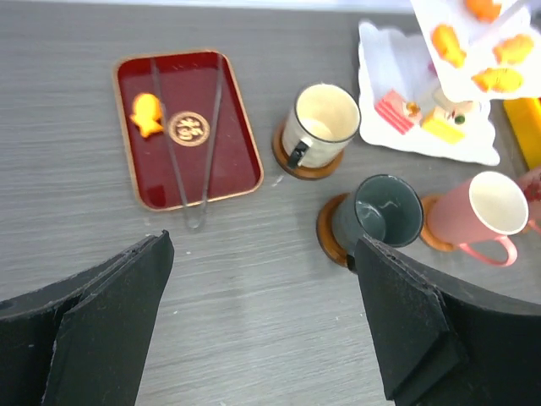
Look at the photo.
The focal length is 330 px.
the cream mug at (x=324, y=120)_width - 82 mm.
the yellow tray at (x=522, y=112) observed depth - 566 mm.
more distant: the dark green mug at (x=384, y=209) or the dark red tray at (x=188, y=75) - The dark red tray.
